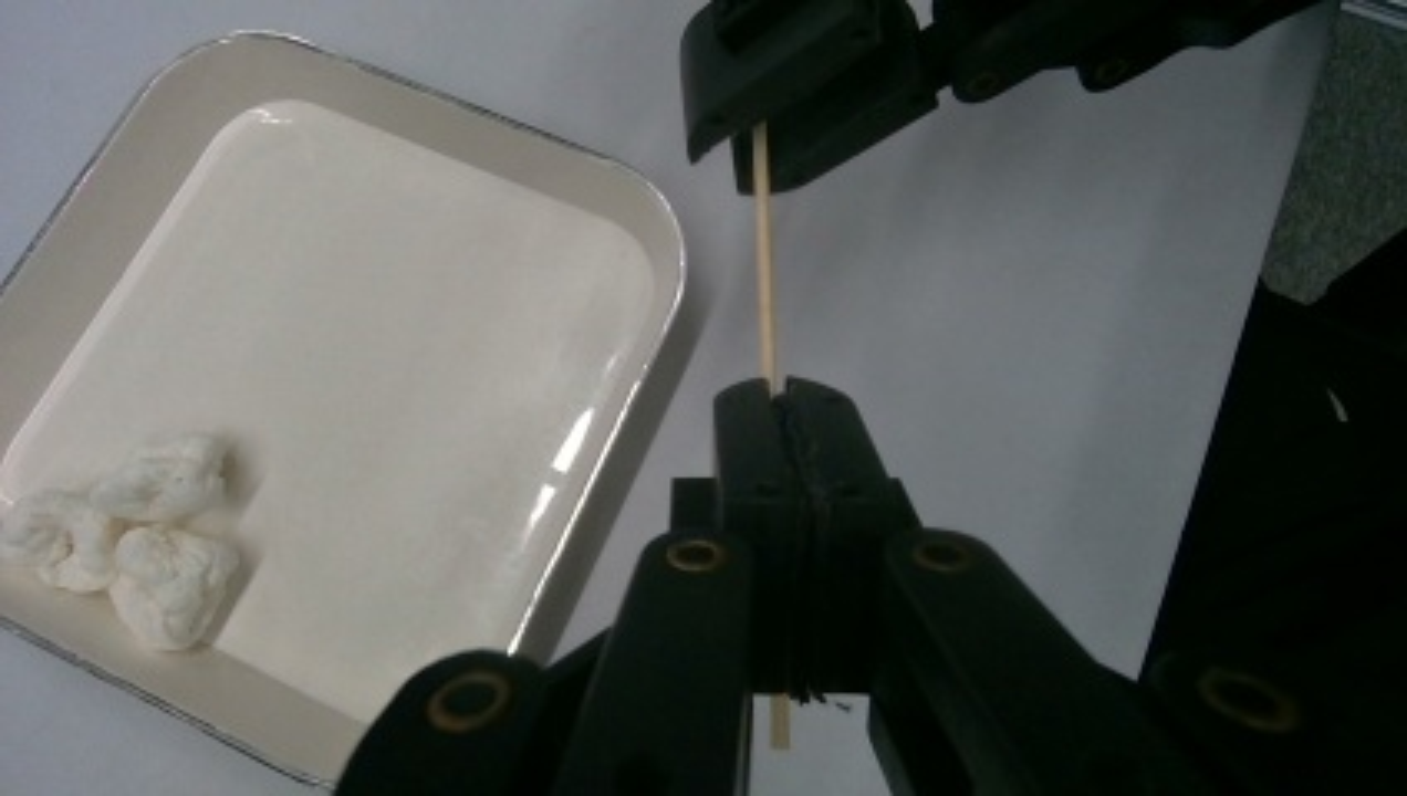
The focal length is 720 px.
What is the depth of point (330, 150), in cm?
19.6
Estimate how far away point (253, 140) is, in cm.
19.7
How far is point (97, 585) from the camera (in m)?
0.165
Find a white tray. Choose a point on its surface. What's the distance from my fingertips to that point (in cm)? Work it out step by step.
Where the fingertips would meet: pixel (765, 446), depth ≈ 11.4 cm
White tray: pixel (343, 276), depth ≈ 18.8 cm
Forward = object depth - fingertip depth = 18.8 - 11.4 = 7.4 cm
Right of the fingertips ≈ -10.4 cm
Down from the fingertips ≈ -3.9 cm
Total distance = √(forward² + right² + down²) = √(7.4² + (-10.4)² + (-3.9)²) = 13.3 cm
